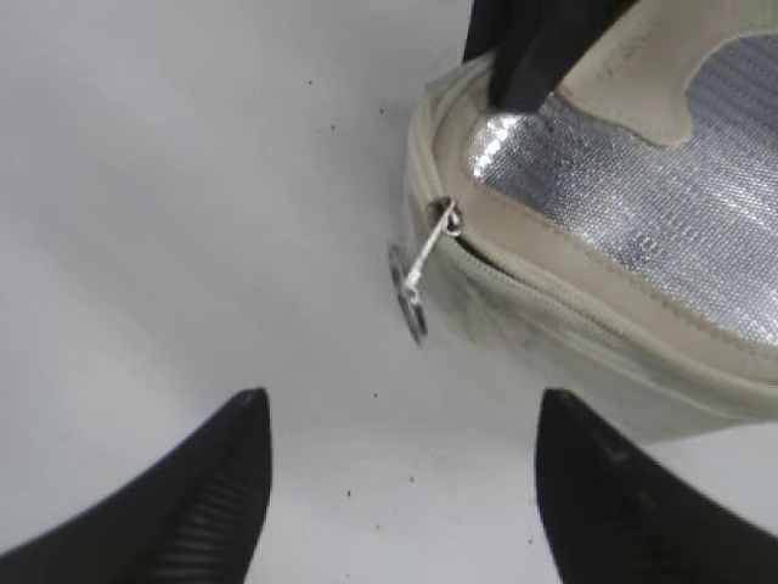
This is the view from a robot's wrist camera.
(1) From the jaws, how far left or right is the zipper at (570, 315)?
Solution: Centering the tool tip on the zipper at (570, 315) calls for a sideways translation of 1.7in to the right.
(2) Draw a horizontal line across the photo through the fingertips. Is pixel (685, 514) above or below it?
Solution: In the photo, pixel (685, 514) is below the fingertips.
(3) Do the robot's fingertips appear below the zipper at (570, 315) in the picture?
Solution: Yes.
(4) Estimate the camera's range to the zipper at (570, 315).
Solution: From where the picture was taken, the zipper at (570, 315) is about 6.1in away.
